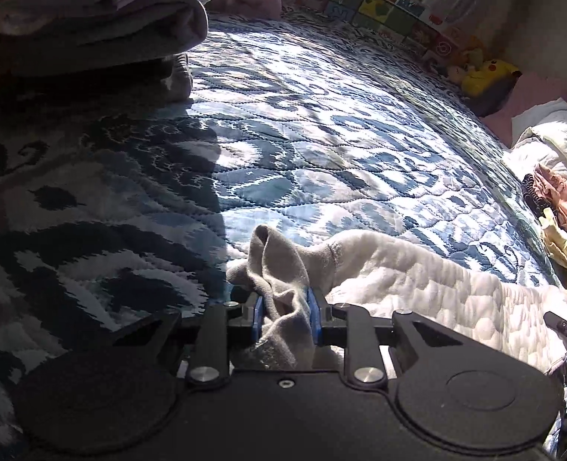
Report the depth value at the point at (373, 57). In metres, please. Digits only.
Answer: 0.951
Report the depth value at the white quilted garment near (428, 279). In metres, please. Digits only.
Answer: 0.178
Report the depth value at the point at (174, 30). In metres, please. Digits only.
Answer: 0.186
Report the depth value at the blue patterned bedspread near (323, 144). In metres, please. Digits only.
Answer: 0.303
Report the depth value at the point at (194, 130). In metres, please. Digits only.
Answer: 0.247
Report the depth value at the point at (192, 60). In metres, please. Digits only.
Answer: 0.368
